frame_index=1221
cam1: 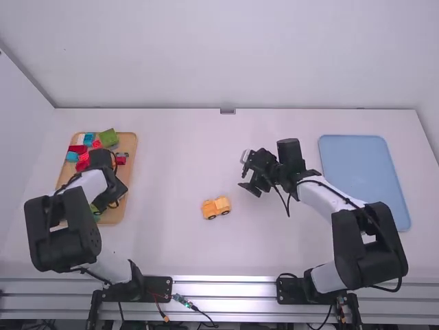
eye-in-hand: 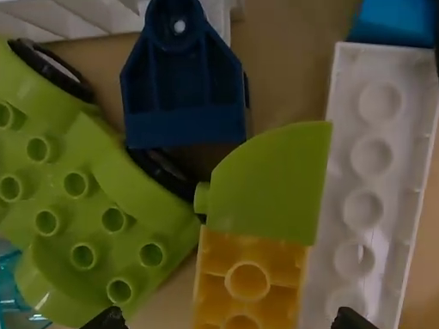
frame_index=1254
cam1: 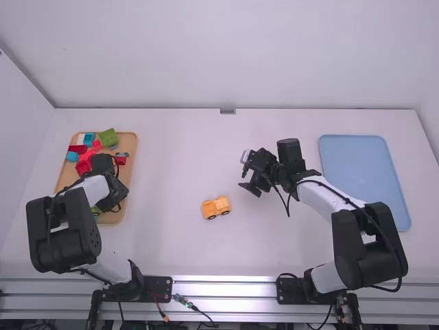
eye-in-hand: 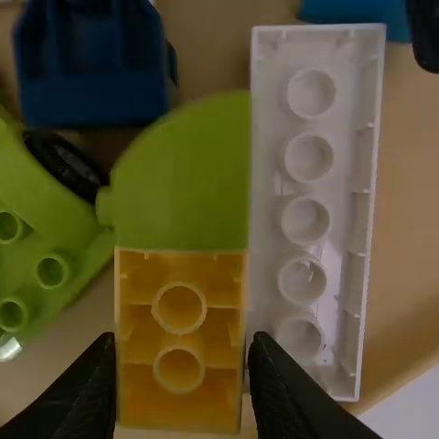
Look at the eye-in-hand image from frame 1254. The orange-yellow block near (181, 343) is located 2.0 cm from the end effector's fingertips.
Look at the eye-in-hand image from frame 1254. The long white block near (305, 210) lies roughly 5.0 cm from the fingertips.
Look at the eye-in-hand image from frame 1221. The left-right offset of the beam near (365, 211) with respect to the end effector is 4.3 cm right.
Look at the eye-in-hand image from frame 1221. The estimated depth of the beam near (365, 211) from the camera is 10.5 cm.
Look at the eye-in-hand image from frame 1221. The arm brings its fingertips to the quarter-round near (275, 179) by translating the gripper 1.2 cm right, 4.0 cm up and 1.1 cm forward.
